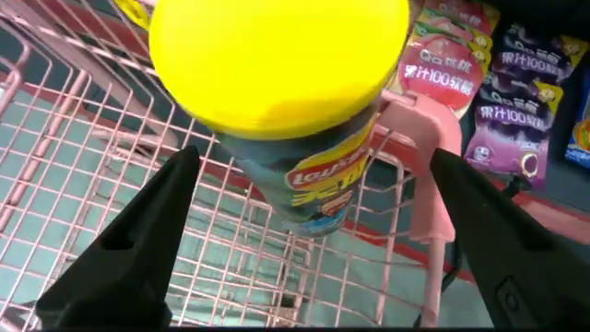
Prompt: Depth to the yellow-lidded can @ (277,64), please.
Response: ~0.075 m

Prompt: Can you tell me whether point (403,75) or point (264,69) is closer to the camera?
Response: point (264,69)

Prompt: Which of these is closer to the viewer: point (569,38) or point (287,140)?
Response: point (287,140)

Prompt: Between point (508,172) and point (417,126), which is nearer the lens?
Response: point (417,126)

